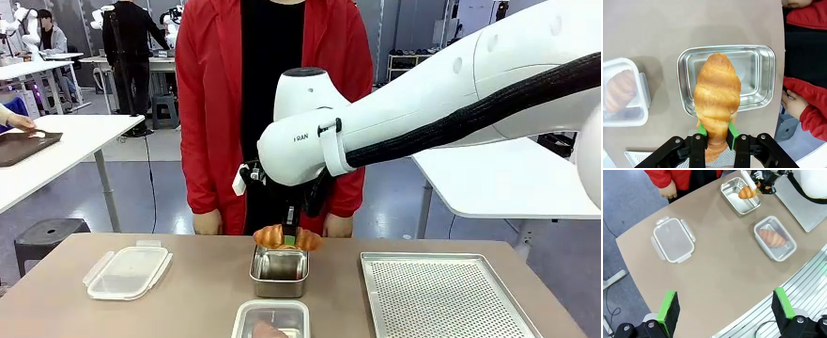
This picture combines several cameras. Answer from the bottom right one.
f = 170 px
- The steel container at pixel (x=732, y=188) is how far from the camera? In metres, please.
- 0.788 m
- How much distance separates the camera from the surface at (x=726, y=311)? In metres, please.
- 0.660 m
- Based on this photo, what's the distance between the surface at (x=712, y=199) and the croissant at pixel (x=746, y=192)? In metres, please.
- 0.202 m
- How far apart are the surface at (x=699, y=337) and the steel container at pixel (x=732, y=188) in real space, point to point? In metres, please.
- 0.696 m
